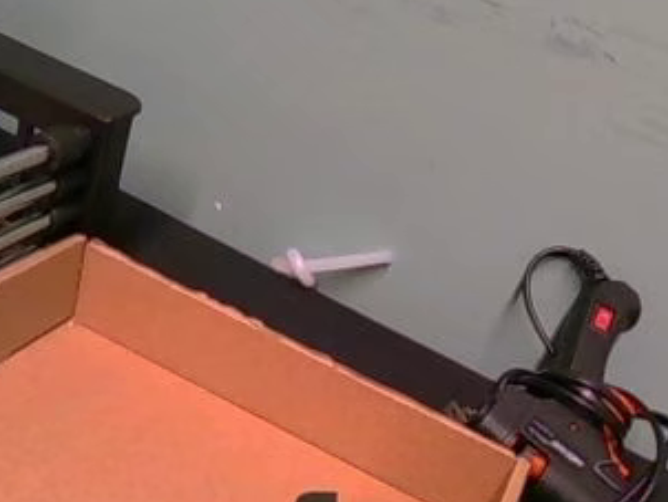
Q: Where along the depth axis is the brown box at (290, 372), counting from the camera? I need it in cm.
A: 35.1 cm
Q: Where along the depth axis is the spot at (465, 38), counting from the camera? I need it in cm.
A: 39.0 cm
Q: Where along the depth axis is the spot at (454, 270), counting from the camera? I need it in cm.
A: 43.0 cm
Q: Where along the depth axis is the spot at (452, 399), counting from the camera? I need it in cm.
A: 41.0 cm
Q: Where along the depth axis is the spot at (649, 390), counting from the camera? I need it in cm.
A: 40.5 cm
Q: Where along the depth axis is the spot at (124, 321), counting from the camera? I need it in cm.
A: 37.6 cm
